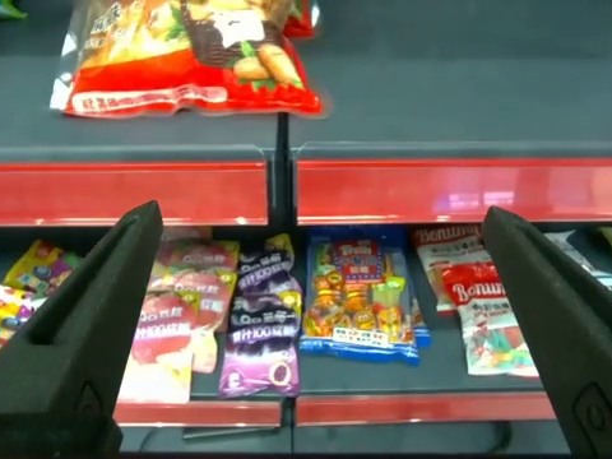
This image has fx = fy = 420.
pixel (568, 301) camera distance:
9.6 centimetres.
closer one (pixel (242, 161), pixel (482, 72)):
Pixel (242, 161).
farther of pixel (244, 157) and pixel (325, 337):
Pixel (325, 337).
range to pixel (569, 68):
31.2 centimetres.
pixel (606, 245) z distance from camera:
67.9 centimetres.
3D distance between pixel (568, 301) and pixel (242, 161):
17.5 centimetres.
